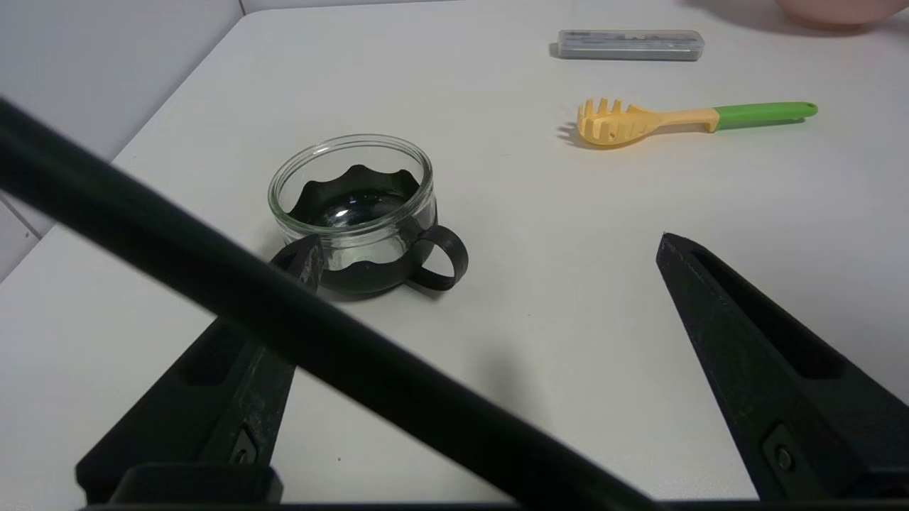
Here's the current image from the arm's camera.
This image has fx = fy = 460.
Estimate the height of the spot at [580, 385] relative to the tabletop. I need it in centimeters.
0.0
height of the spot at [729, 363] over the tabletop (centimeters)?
8.9
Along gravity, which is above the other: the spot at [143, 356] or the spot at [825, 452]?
spot at [825, 452]
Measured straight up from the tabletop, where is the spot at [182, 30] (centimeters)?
3.0
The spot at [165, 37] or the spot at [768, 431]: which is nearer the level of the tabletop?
spot at [165, 37]
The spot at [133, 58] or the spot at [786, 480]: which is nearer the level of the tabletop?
spot at [133, 58]
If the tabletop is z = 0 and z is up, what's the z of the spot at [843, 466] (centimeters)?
10.2
